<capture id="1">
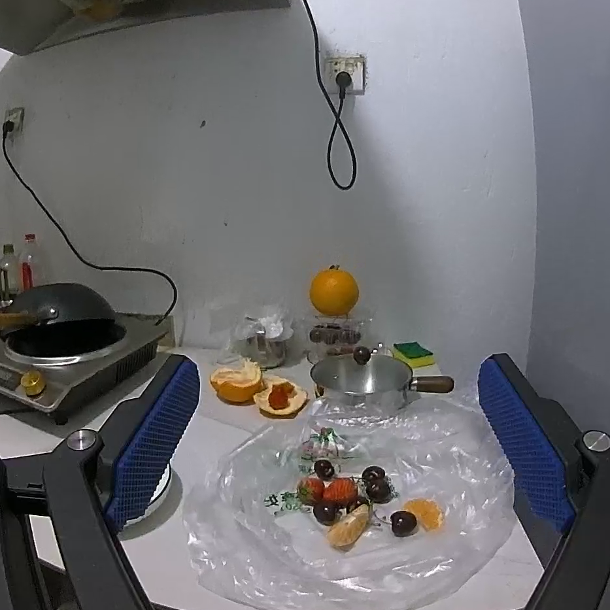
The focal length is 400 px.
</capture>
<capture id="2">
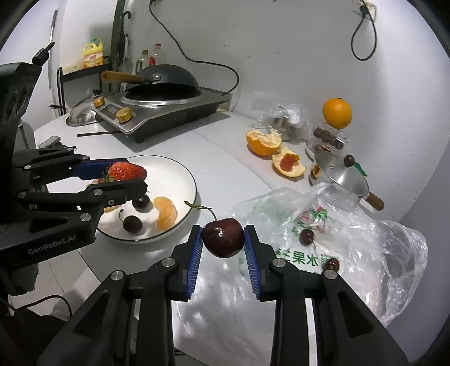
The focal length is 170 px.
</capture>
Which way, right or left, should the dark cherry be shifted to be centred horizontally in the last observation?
right

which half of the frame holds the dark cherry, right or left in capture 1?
right

